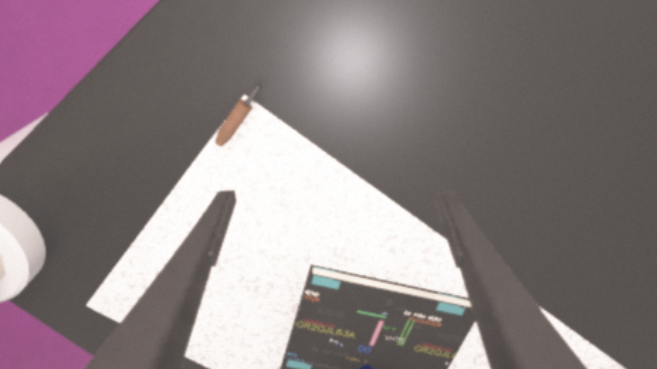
(1) In the wrist camera image, what side-to-side and up-down translation aligns the tool tip with the book?
Solution: Right 18 mm and down 172 mm.
(2) Identify the one nearer the gripper fingertips: the plug or the spot at pixel <649, 213>.
Solution: The plug.
(3) The spot at pixel <95, 112> - right of the hand or not? True or false?
Solution: False.
(4) Along the gripper's pointing direction, how far is the fingertip plane from the book?
Solution: 60 mm.
(5) would 41 mm of forward travel leave the gripper short of the spot at pixel <95, 112>
True or false?
Solution: True.
